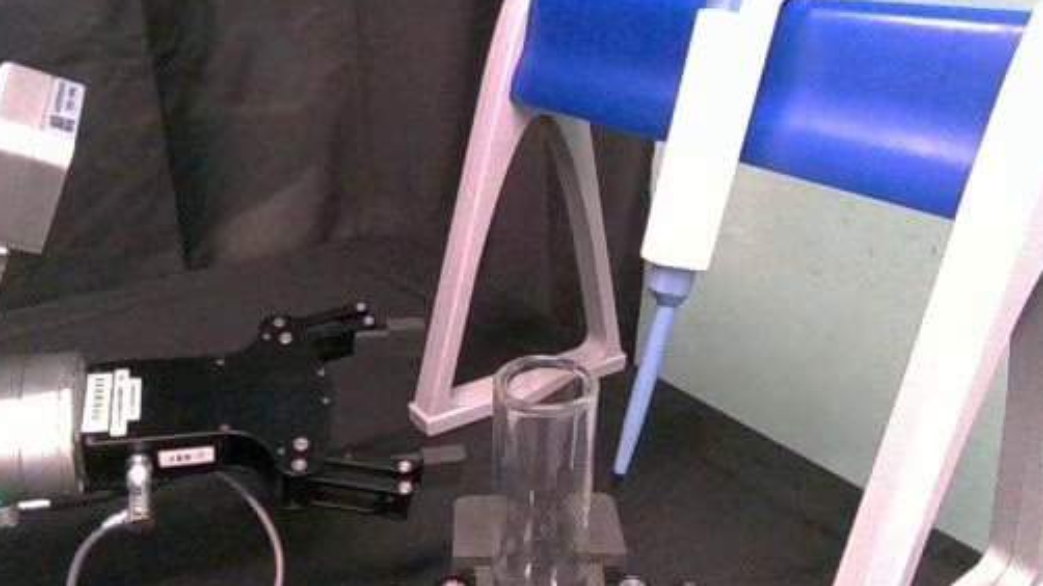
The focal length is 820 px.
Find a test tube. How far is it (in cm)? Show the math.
Position in the image: (526, 456)
Edge pixels: (504, 521), (587, 522)
Apparent size = sqrt((587 - 504)**2 + (522 - 521)**2) = 83 px
Actual size ~ 1.4 cm
Depth = focal length * actual size / apparent size = 820 * 1.4 / 83 = 13.8 cm
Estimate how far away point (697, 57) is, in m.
0.32
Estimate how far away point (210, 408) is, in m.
0.33
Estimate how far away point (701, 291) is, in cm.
93.6
